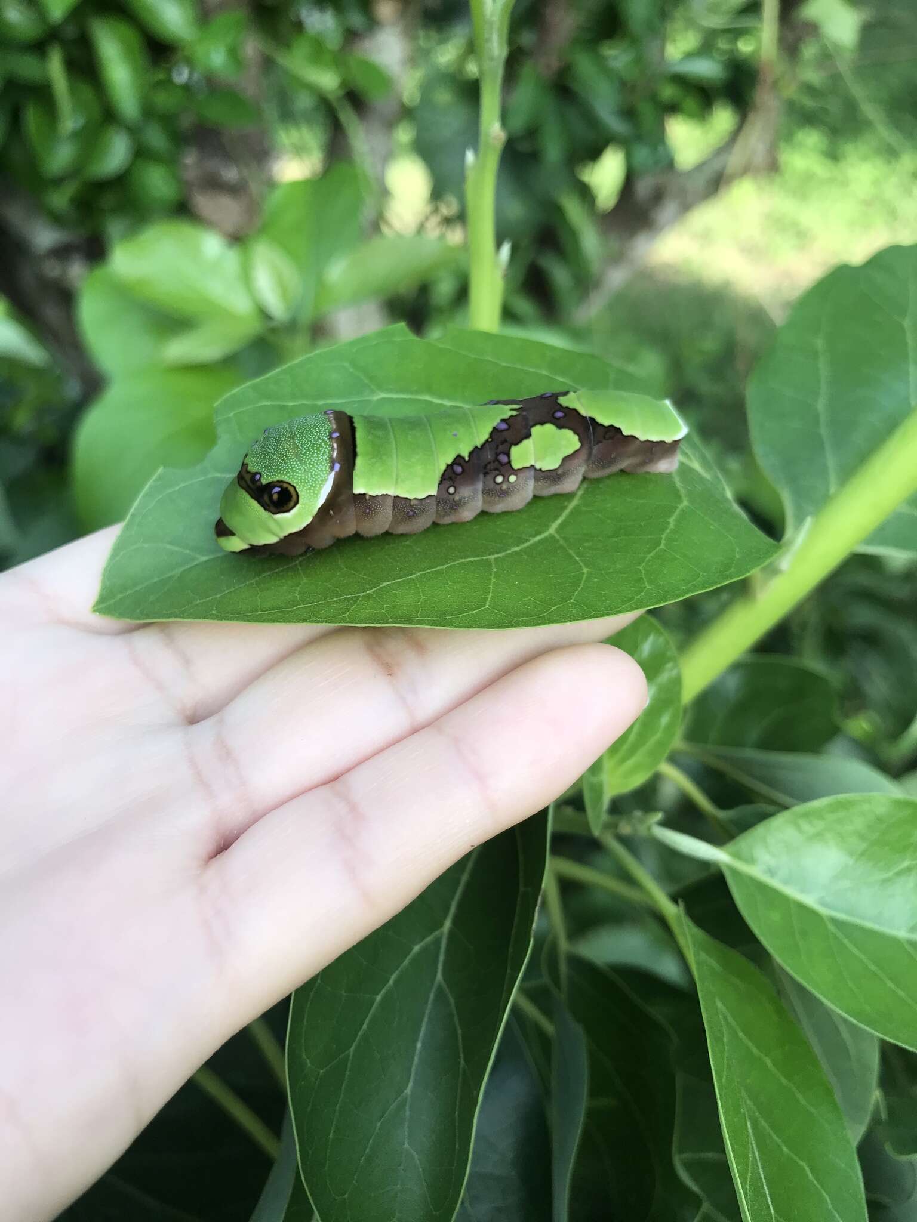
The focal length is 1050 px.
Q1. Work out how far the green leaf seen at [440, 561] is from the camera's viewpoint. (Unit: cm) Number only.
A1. 12.2

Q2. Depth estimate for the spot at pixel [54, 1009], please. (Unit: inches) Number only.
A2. 4.1

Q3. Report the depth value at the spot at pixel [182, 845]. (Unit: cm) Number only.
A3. 11.9

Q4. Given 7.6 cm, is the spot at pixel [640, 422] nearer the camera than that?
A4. No

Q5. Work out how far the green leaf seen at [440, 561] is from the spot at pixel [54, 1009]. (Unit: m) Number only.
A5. 0.062

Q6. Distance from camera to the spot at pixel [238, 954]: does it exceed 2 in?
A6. Yes

